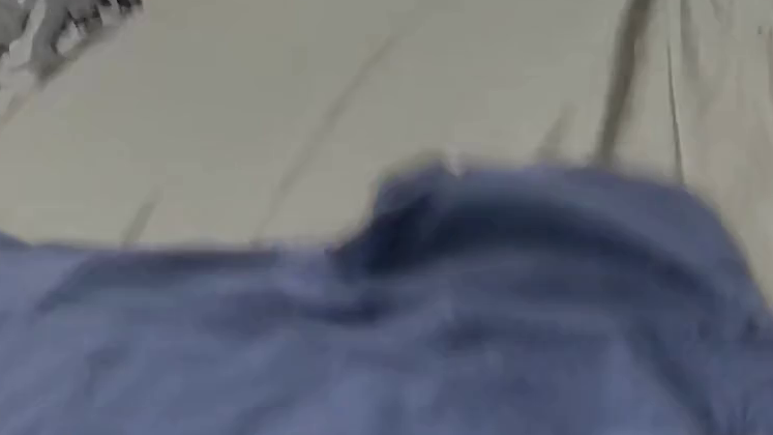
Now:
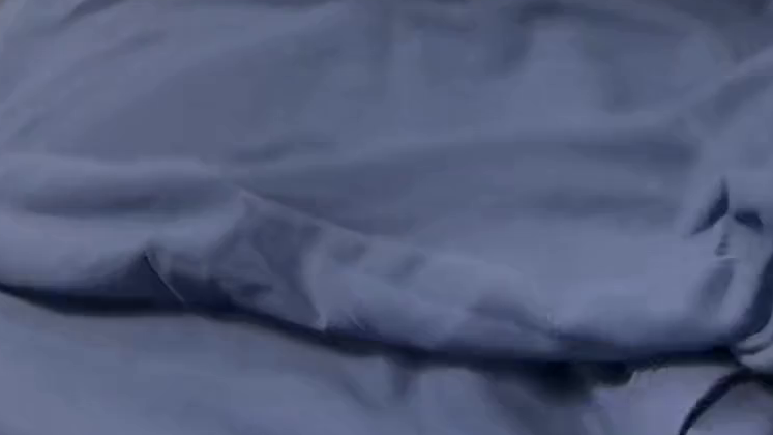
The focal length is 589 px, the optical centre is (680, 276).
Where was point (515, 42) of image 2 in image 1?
out of view
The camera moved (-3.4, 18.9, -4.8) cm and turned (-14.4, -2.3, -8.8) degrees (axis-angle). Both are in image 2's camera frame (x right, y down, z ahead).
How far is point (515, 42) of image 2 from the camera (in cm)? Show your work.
Same point in image 1: out of view, so can't triangulate
Estimated depth ≈ 22.1 cm
